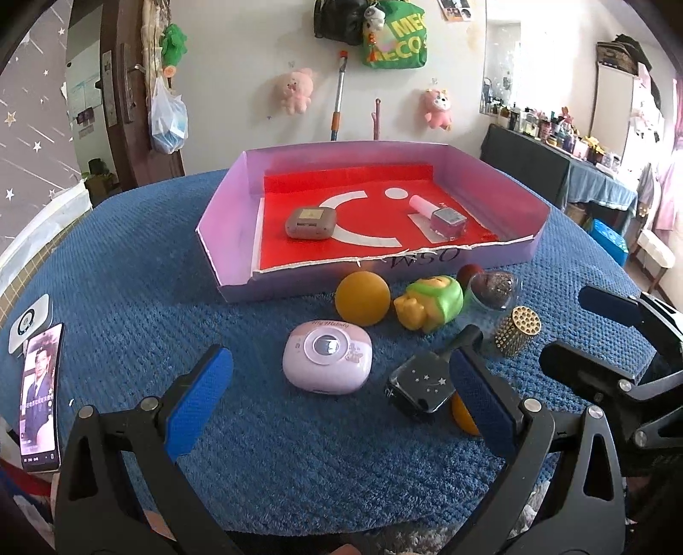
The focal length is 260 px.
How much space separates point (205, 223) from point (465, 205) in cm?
32.2

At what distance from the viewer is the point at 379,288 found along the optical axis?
175 millimetres

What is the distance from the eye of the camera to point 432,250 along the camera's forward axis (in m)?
0.184

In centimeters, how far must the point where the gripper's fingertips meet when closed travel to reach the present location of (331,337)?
1.9

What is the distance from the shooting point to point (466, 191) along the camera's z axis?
0.340m

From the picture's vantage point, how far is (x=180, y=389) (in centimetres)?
7.1

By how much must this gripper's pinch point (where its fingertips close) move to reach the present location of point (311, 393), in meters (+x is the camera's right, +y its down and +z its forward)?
(-0.016, 0.036, 0.014)

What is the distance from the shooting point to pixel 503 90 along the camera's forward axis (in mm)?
1118

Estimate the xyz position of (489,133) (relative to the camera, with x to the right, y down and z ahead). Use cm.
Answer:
(93.2, -86.0, 126.5)

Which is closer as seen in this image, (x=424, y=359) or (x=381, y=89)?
(x=424, y=359)

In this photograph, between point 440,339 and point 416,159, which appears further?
point 416,159

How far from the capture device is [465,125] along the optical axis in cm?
127.2

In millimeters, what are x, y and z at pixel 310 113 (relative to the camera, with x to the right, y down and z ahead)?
(-143, -817, 1166)

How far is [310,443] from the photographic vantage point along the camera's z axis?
120 mm

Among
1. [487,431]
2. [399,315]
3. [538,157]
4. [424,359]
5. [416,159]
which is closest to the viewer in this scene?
[487,431]

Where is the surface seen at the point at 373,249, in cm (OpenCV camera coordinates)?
(3.3, -2.3, 24.8)

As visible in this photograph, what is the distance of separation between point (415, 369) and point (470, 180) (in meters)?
0.303

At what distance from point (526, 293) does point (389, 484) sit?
0.204 metres

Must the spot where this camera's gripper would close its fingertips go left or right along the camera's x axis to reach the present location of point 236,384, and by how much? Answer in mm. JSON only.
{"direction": "left", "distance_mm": 63}

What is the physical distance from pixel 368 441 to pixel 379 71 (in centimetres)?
146.7

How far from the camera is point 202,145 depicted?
3.874 ft

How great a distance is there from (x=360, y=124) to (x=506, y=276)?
4.283ft

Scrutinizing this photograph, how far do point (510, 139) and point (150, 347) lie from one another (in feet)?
5.484

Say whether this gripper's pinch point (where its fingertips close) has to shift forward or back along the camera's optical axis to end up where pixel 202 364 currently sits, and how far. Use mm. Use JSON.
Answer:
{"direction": "back", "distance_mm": 43}

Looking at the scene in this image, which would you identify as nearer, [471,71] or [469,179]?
[469,179]

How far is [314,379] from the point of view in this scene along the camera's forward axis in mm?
135

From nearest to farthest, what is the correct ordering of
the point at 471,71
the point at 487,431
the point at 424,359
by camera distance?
1. the point at 487,431
2. the point at 424,359
3. the point at 471,71
